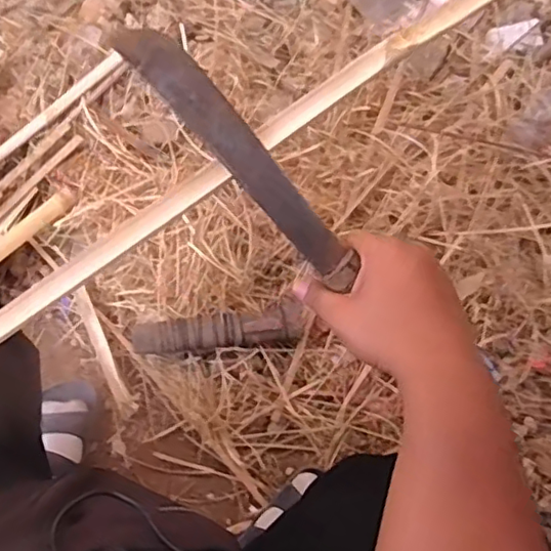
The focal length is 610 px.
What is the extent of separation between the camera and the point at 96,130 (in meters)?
0.954

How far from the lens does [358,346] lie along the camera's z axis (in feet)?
1.378

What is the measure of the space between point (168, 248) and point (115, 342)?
157 millimetres

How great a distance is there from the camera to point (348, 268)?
17.58 inches

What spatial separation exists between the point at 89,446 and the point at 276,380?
274 millimetres

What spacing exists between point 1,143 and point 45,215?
6.52 inches

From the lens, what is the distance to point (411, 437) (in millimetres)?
383

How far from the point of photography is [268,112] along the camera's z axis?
99.7 centimetres

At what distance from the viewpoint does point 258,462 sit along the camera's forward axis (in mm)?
817

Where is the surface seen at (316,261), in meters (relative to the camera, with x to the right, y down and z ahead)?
(0.027, -0.007, 0.452)

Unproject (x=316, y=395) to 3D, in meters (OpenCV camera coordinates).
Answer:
(0.053, 0.173, 0.851)

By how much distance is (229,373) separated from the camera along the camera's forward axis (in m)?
0.831

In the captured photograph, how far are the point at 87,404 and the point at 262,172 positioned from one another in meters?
0.516

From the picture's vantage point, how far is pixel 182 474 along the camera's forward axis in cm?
79.7

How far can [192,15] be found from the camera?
1.079m

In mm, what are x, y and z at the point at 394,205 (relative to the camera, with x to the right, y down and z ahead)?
(169, -97, 931)
